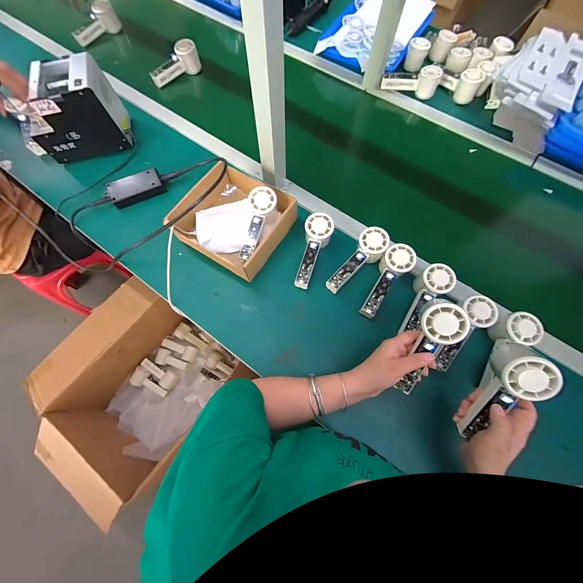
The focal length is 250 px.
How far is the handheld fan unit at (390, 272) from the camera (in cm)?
49.8
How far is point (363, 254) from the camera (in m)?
0.486
